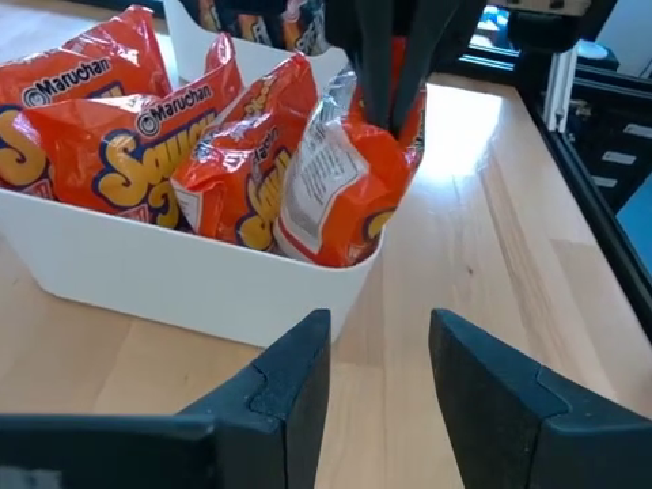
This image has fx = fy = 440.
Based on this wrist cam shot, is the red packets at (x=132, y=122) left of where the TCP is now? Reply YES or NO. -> YES
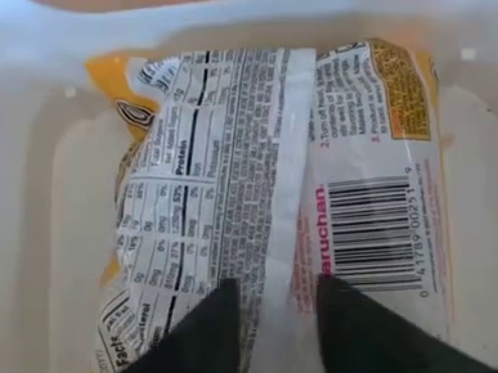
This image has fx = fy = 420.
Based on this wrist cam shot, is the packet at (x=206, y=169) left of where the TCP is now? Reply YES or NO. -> YES
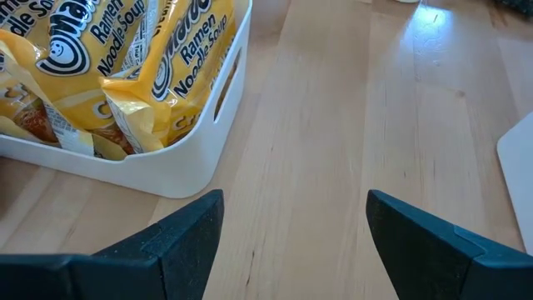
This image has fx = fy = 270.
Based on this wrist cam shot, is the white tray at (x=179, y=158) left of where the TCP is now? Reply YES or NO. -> YES
